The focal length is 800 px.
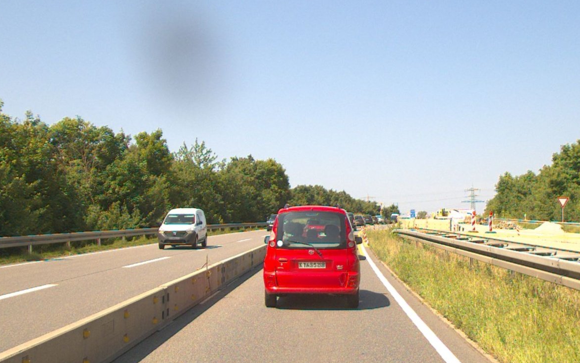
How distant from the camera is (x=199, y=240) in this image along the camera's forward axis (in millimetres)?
37446

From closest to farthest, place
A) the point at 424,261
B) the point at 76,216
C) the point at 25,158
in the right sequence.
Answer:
1. the point at 424,261
2. the point at 25,158
3. the point at 76,216

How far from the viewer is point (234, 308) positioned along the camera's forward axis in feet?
42.9

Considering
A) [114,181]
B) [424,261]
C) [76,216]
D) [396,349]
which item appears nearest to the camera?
[396,349]

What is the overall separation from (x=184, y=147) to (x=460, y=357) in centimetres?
6584

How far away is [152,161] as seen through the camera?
6507cm

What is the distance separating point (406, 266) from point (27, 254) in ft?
50.3

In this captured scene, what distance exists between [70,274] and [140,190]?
3492 centimetres

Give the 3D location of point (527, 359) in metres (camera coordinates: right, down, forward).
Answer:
(2.20, 1.57, 7.28)

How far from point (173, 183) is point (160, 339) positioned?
60.0m

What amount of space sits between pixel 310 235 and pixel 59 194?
106 ft

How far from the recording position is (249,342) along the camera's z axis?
973 cm

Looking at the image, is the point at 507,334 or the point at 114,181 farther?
the point at 114,181

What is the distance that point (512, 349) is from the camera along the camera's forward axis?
7.85 metres

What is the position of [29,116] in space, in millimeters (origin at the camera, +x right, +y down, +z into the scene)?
(-13436, -3194, 42158)

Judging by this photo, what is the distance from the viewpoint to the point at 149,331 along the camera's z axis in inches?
392

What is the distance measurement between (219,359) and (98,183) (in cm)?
4549

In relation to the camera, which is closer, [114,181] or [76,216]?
[76,216]

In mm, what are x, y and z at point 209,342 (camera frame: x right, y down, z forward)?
(-968, 1855, 9627)

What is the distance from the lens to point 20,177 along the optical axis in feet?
111

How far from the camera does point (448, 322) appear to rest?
1135 cm

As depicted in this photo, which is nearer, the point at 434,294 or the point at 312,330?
the point at 312,330

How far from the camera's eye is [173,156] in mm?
65939
